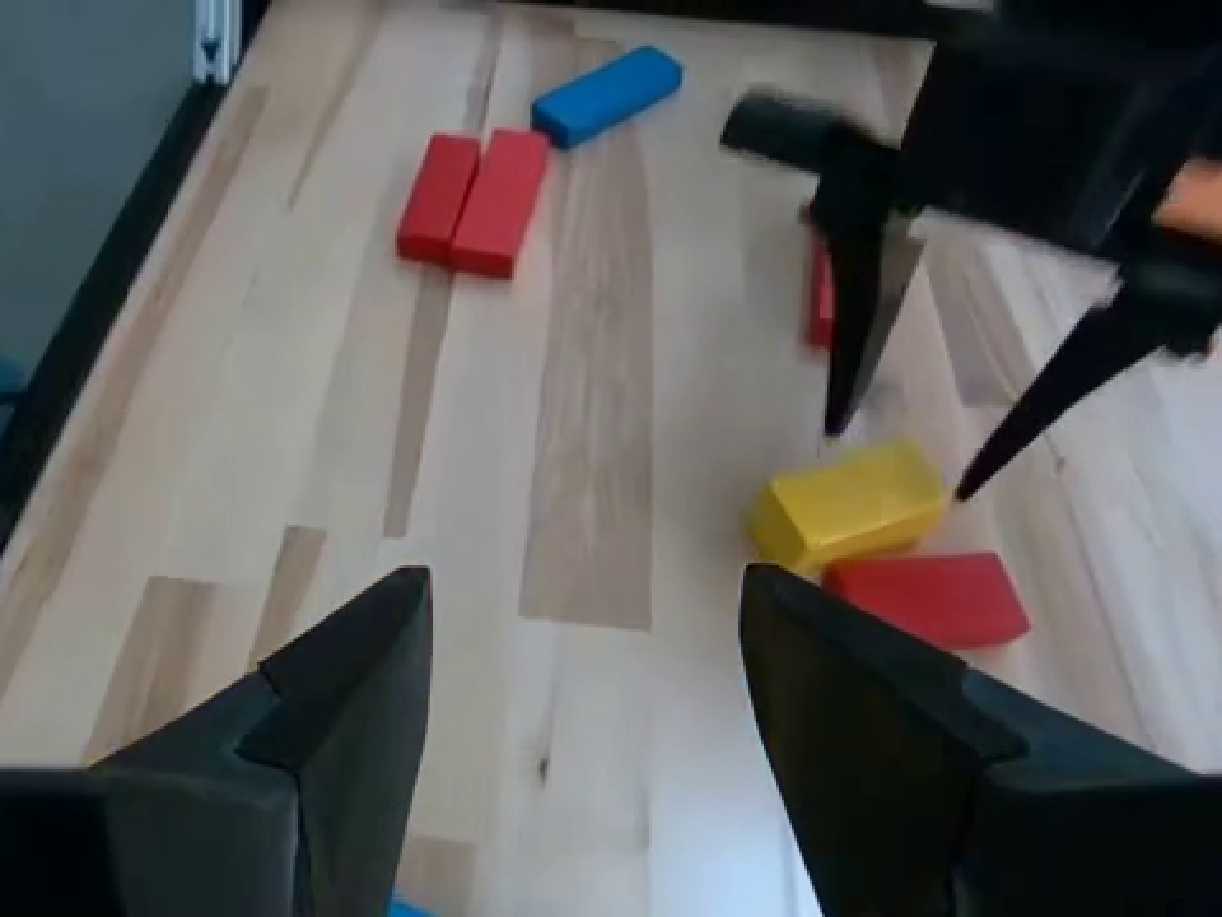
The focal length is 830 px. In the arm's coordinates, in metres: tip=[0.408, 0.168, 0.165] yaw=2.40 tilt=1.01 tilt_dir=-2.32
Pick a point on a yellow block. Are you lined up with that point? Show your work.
Yellow block: pixel (846, 510)
Where the gripper would land if it went straight down: (536, 865)
Error right in the picture ≈ 0.106 m
Error up in the picture ≈ 0.104 m
Picture right, in the arm's axes = (cos(yaw), sin(yaw)) = (cos(2.40), sin(2.40)) = (-0.737, 0.675)
Picture up, in the arm's axes = (-sin(yaw), cos(yaw)) = (-0.675, -0.737)
Move = error right * picture right + error up * picture up = 0.106 * (-0.737, 0.675) + 0.104 * (-0.675, -0.737) = (-0.148, -0.005) m
Goal = tip + move = (0.408, 0.168) + (-0.148, -0.005) = (0.260, 0.163) m
Length of the move = sqrt((-0.148)^2 + (-0.005)^2) = 0.148 m
Lined up (within 0.02 m)? 0.148 >= 0.02, so no
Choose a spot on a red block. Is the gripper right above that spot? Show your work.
Red block: pixel (502, 202)
Where the gripper would land if it went straight down: (536, 865)
Error right in the picture ≈ -0.011 m
Error up in the picture ≈ 0.276 m
Picture right, in the arm's axes = (cos(yaw), sin(yaw)) = (cos(2.40), sin(2.40)) = (-0.737, 0.675)
Picture up, in the arm's axes = (-sin(yaw), cos(yaw)) = (-0.675, -0.737)
Move = error right * picture right + error up * picture up = -0.011 * (-0.737, 0.675) + 0.276 * (-0.675, -0.737) = (-0.178, -0.211) m
Goal = tip + move = (0.408, 0.168) + (-0.178, -0.211) = (0.230, -0.043) m
Length of the move = sqrt((-0.178)^2 + (-0.211)^2) = 0.276 m
Lined up (within 0.02 m)? 0.276 >= 0.02, so no
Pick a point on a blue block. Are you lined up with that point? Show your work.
Blue block: pixel (614, 90)
Where the gripper would land if it went straight down: (536, 865)
Error right in the picture ≈ 0.047 m
Error up in the picture ≈ 0.369 m
Picture right, in the arm's axes = (cos(yaw), sin(yaw)) = (cos(2.40), sin(2.40)) = (-0.737, 0.675)
Picture up, in the arm's axes = (-sin(yaw), cos(yaw)) = (-0.675, -0.737)
Move = error right * picture right + error up * picture up = 0.047 * (-0.737, 0.675) + 0.369 * (-0.675, -0.737) = (-0.284, -0.240) m
Goal = tip + move = (0.408, 0.168) + (-0.284, -0.240) = (0.124, -0.072) m
Length of the move = sqrt((-0.284)^2 + (-0.240)^2) = 0.372 m
Lined up (within 0.02 m)? 0.372 >= 0.02, so no
